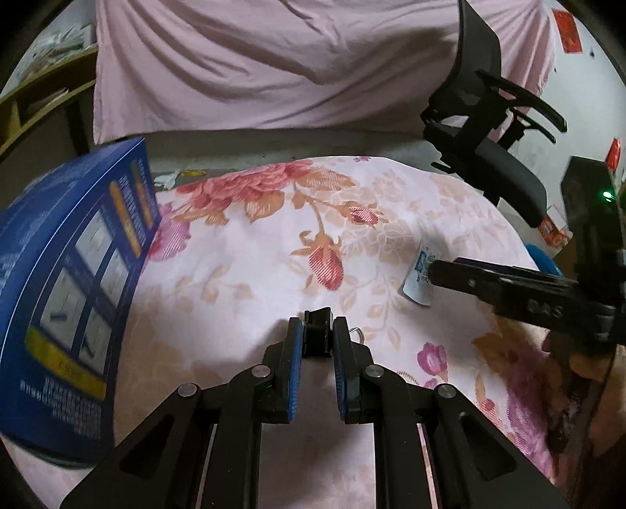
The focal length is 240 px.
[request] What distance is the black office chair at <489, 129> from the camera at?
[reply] Roughly 36.5 centimetres from the viewpoint.
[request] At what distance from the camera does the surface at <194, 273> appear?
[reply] Estimated at 13.5 centimetres.
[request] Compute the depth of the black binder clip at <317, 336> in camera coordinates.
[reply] That's 11.4 centimetres.
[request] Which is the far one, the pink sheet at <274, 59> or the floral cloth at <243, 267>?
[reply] Probably the pink sheet.
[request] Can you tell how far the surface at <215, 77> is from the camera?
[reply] The camera is 58.7 centimetres from the surface at <215, 77>.
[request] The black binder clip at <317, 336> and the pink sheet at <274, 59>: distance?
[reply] 88.0 centimetres
